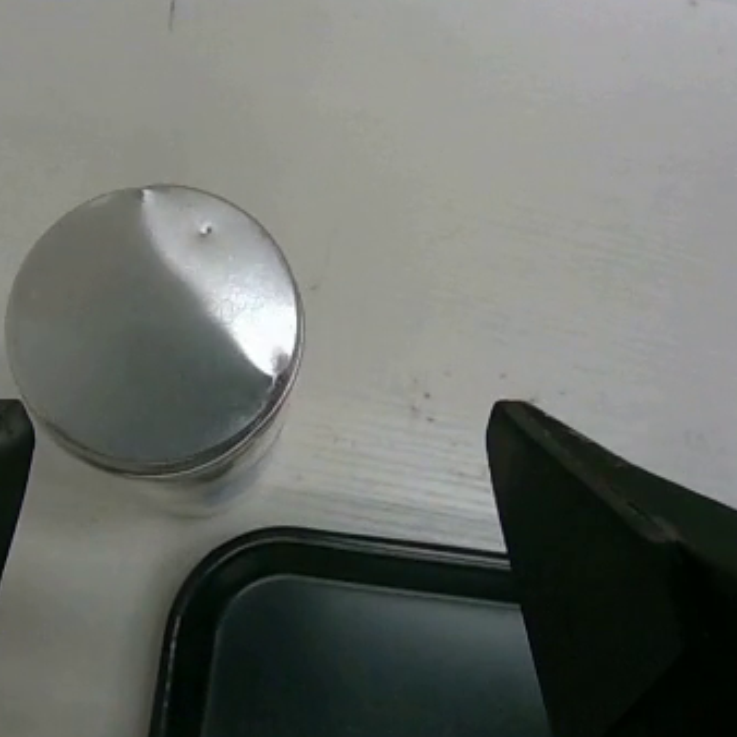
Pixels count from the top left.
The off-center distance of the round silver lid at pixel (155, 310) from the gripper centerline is 2 cm left.
